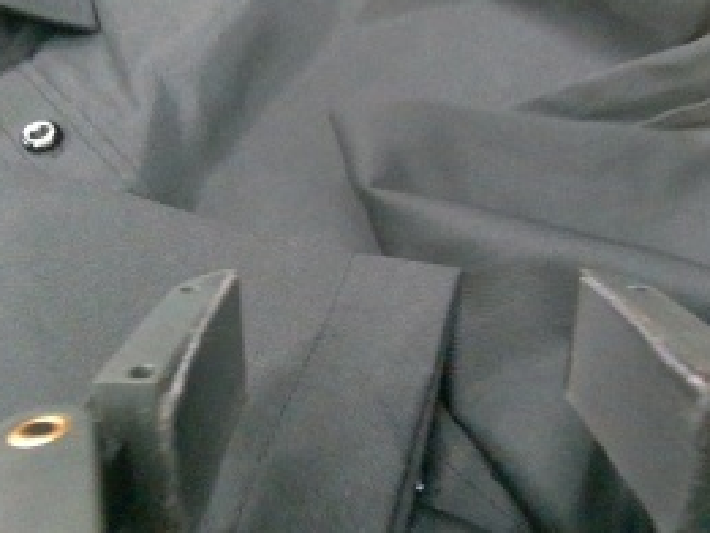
What distance separates the surface at (510,36) from the camera? Measure in mm. No need to be exact.
Answer: About 212 millimetres.
How much more distant from the viewpoint is the surface at (686,137) than the surface at (257,327)? Measure in mm. No need to be exact.
Answer: About 38 millimetres.
Please determine whether the surface at (510,213) is closer to the camera than the surface at (607,311).
Answer: No.
how far apart the surface at (257,327) and the surface at (607,311)
Measure in mm. No need to be exact.
Answer: About 76 millimetres.
The surface at (510,36) and the surface at (194,23): distance? Measure in mm. No need to be exact.
Answer: About 110 millimetres.
